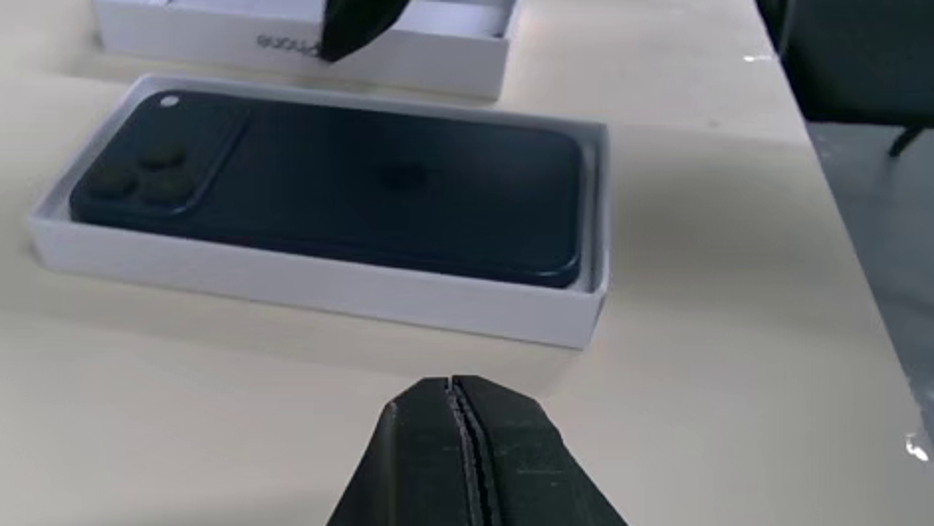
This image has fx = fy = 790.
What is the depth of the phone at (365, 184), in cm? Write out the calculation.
True size: about 14.6 cm
Endpoints: (101, 152), (583, 212)
Apparent size = sqrt((583 - 101)^2 + (212 - 152)^2) = 486 px
Distance from the camera = focal length * true size / apparent size = 790 * 14.6 / 486 = 23.7 cm
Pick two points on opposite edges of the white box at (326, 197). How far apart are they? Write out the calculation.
True size: about 16.2 cm
Endpoints: (74, 160), (608, 239)
Apparent size = sqrt((608 - 74)^2 + (239 - 160)^2) = 540 px
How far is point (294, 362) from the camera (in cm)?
20.7
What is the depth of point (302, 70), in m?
0.306
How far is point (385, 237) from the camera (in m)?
0.217
